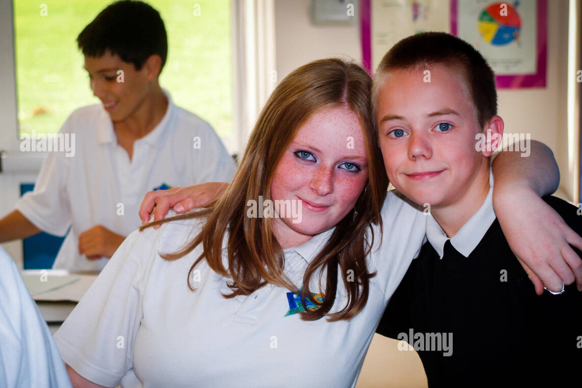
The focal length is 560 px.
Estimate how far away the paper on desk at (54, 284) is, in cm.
131.7
